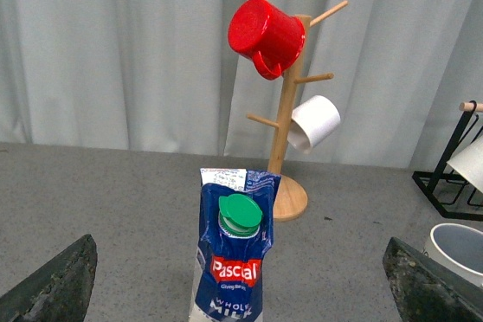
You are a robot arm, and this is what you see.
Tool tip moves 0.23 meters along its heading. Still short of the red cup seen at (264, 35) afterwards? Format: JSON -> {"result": true}
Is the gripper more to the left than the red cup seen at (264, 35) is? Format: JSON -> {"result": true}
